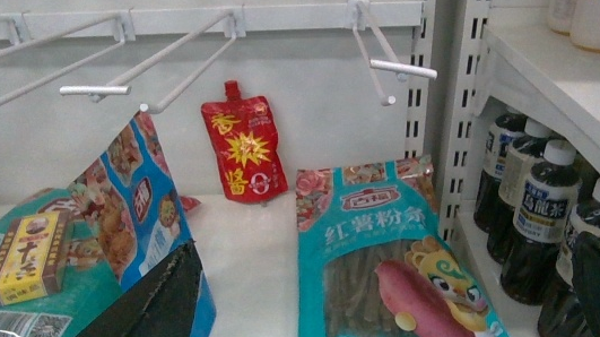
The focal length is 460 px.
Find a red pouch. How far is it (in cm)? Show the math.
Location: (240, 123)
Endpoints: (227, 81), (262, 202)
Apparent span = √((262 − 227)² + (202 − 81)²) = 126 px
True span ≈ 18.0 cm
Depth = focal length × true span / apparent span = 460 × 18.0 / 126 = 65.7 cm
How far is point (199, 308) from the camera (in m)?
0.453
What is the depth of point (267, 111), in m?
0.627
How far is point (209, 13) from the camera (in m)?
0.540
